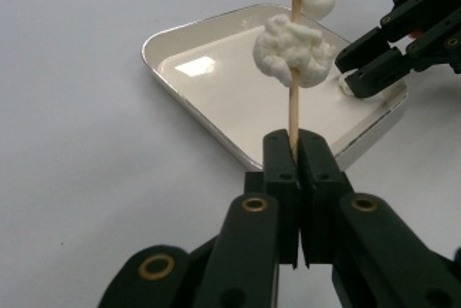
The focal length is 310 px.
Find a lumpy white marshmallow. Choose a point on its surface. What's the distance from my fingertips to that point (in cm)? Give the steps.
Where the fingertips would meet: pixel (287, 155), depth ≈ 11.2 cm
Lumpy white marshmallow: pixel (291, 47), depth ≈ 11.1 cm
Forward = object depth - fingertip depth = 11.1 - 11.2 = -0.1 cm
Right of the fingertips ≈ 0.1 cm
Down from the fingertips ≈ -3.9 cm
Total distance = sqrt(forward^2 + right^2 + down^2) = sqrt((-0.1)^2 + 0.1^2 + (-3.9)^2) = 3.9 cm
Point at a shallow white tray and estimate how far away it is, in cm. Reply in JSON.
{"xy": [197, 57], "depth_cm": 23.2}
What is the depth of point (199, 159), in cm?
17.2
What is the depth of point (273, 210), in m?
0.07
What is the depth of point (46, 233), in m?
0.13
